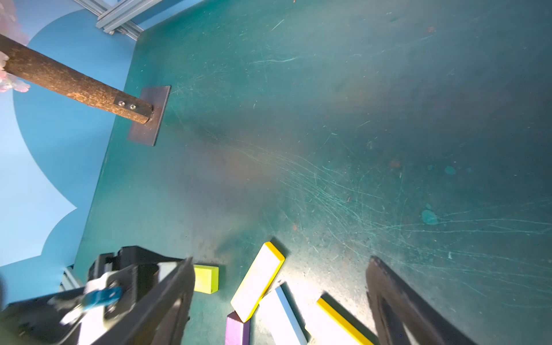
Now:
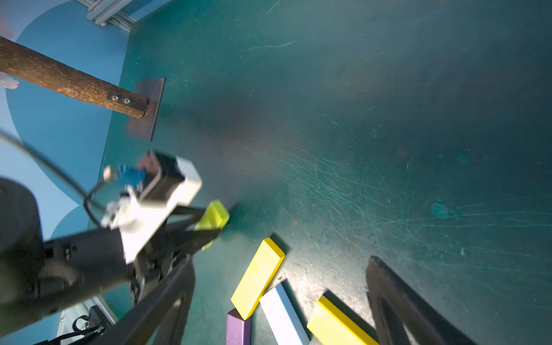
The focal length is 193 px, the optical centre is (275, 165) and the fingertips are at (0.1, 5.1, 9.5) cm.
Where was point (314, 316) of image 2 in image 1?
[312, 318]
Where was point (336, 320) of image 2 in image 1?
[334, 322]
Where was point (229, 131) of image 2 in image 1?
[232, 139]
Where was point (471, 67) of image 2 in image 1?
[457, 88]
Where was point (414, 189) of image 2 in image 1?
[406, 197]
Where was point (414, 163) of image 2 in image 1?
[406, 173]
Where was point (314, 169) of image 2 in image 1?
[314, 176]
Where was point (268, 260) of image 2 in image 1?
[268, 263]
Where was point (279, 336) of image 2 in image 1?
[277, 338]
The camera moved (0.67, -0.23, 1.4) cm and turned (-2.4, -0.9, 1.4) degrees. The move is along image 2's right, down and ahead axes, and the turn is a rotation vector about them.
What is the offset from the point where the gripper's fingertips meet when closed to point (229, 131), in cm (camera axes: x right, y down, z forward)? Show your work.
In image 1: (232, 139)
Lens distortion: small
With the camera's turn undone = (232, 139) rotated by (2.4, 0.9, -1.4) degrees = (234, 132)
Disparity in x = 234 − 229 = 5 px, too small to triangulate
Depth by eye ≈ 31.8 cm
Right of the camera ≈ -7.6 cm
Down from the camera ≈ -5.2 cm
From the fingertips = (right, down, depth) − fingertips = (-7.6, -5.2, 31.8) − (0.1, 5.1, 9.5) = (-7.7, -10.3, 22.3) cm
Would the fingertips close on that exact spot? no
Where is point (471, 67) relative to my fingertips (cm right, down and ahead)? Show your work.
In image 1: (457, 88)
Lens distortion: small
With the camera's turn undone = (457, 88) rotated by (2.4, 0.9, -1.4) degrees = (464, 73)
Disparity in x = 464 − 471 = -7 px, too small to triangulate
Depth by eye ≈ 17.2 cm
Right of the camera ≈ 17.6 cm
Down from the camera ≈ -8.1 cm
From the fingertips = (right, down, depth) − fingertips = (17.6, -8.1, 17.2) − (0.1, 5.1, 9.5) = (17.5, -13.2, 7.7) cm
Would the fingertips close on that exact spot? no
